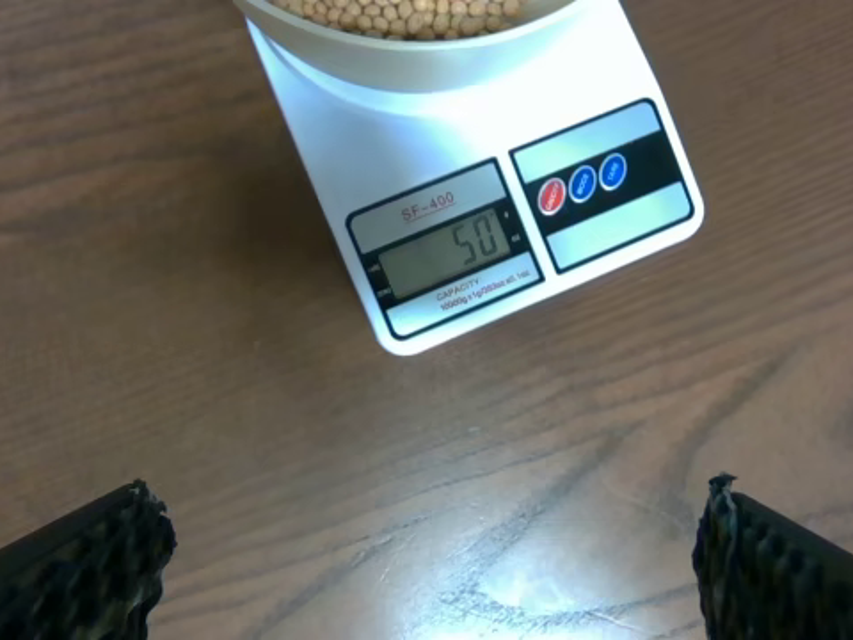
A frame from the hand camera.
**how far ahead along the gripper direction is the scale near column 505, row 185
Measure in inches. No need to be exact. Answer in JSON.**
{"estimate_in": 7}

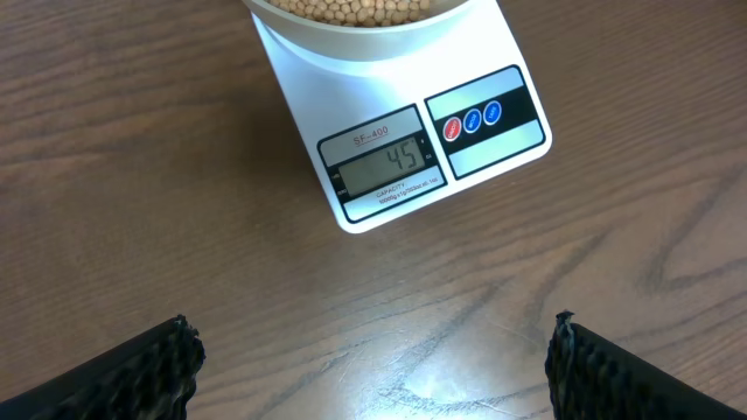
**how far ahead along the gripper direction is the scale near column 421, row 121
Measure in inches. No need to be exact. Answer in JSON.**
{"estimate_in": 7}

